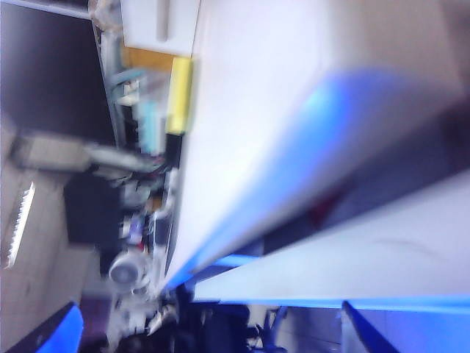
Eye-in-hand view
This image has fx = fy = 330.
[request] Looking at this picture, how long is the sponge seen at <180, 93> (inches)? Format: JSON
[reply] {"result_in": 4.6}
